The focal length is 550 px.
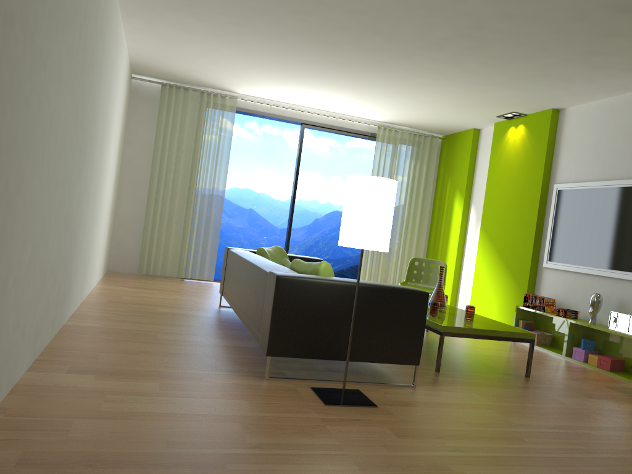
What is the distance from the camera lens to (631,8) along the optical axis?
11.8 ft

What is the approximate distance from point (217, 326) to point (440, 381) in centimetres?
191

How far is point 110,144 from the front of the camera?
5562 mm

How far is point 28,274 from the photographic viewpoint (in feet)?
8.43

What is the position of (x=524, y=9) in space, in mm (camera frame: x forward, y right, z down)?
(3825, 1456, -1590)

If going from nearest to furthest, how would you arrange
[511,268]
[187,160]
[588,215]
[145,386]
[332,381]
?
[145,386], [332,381], [588,215], [511,268], [187,160]

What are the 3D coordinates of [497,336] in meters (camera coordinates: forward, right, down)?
(4.13, 1.37, 0.75)

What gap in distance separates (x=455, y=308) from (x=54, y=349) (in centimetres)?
348

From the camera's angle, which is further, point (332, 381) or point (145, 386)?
point (332, 381)

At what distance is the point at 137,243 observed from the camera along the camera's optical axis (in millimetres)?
7404

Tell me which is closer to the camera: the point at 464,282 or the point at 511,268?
the point at 511,268

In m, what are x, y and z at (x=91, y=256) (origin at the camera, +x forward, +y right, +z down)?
(5.18, -2.12, 0.18)

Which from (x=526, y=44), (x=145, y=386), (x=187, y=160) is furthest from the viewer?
(x=187, y=160)

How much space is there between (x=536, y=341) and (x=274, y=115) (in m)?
4.56

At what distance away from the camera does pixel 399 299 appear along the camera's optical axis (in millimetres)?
3421

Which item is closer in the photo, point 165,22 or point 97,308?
point 97,308

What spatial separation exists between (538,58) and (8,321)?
14.6 feet

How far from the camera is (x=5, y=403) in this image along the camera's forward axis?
2.35 metres

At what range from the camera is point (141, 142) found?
7356mm

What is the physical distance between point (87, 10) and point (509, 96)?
14.4 feet

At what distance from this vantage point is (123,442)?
83.5 inches

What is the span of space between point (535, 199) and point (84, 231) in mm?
4786

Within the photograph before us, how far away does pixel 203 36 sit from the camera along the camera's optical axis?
532 cm
